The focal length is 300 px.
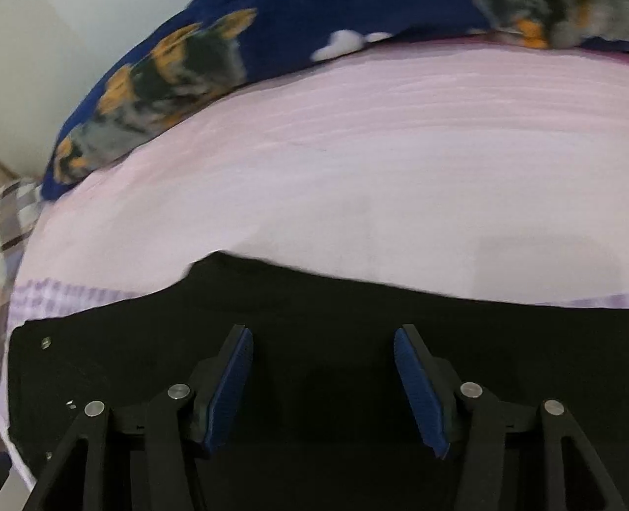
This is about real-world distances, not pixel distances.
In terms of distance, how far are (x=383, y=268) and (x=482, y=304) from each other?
0.169 feet

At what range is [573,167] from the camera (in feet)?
0.425

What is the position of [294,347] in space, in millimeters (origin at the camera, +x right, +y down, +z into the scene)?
(-10, 43, 136)

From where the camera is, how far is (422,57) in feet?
0.715

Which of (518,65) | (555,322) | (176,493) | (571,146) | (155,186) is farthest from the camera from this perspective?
(155,186)

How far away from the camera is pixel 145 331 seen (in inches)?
6.54

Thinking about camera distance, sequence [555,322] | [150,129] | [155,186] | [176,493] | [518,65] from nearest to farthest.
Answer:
[176,493]
[555,322]
[518,65]
[155,186]
[150,129]

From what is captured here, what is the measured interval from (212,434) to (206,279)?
0.121 metres

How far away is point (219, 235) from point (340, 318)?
0.345 feet

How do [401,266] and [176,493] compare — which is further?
[401,266]

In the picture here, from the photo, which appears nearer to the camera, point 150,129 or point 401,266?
point 401,266

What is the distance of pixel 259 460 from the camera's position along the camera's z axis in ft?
0.373

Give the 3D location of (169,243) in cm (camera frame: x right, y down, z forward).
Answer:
(-11.1, -0.9, 21.3)

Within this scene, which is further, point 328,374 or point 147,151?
point 147,151

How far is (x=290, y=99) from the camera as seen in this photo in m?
0.247

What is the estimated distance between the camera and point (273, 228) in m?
0.183

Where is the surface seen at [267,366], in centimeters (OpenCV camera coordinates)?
(-2.2, 5.2, 13.5)

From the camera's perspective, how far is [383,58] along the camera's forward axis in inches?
9.13

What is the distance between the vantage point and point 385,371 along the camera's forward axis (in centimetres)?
11.8

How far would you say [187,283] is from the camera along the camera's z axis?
0.581 feet

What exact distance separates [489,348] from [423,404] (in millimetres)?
50

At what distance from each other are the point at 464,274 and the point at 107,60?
0.594m

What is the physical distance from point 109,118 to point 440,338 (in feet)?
1.357
